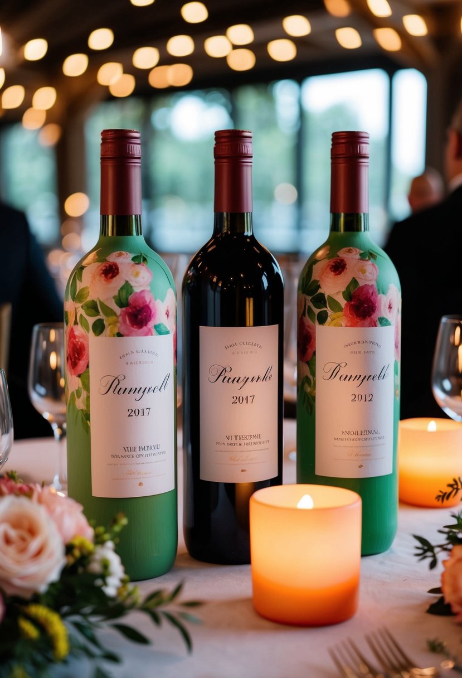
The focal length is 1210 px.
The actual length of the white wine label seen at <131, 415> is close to 4 in.
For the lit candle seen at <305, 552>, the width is 3 in.
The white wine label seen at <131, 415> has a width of 2 in.
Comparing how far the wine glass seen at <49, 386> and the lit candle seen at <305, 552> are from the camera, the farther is the wine glass.
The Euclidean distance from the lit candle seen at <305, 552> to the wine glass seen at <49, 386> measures 14 in.
